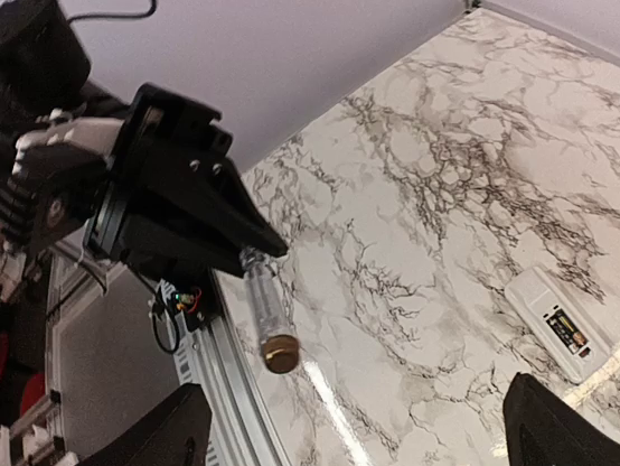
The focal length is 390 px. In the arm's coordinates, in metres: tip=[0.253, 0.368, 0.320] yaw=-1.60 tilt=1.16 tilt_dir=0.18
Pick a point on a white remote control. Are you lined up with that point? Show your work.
White remote control: at (555, 319)
Going straight down, the gripper lands at: (489, 434)
Error right in the picture ≈ 0.084 m
Error up in the picture ≈ 0.097 m
Picture right, in the arm's axes = (cos(yaw), sin(yaw)) = (cos(-1.60), sin(-1.60)) = (-0.029, -1.000)
Picture up, in the arm's axes = (-sin(yaw), cos(yaw)) = (1.000, -0.029)
Move = error right × picture right + error up × picture up = 0.084 × (-0.029, -1.000) + 0.097 × (1.000, -0.029) = (0.095, -0.087) m
Goal = tip + move = (0.253, 0.368) + (0.095, -0.087) = (0.348, 0.281) m
Length of the move = √(0.095² + (-0.087)²) = 0.129 m
Lined up (within 0.02 m)? 0.129 ≥ 0.02, so no
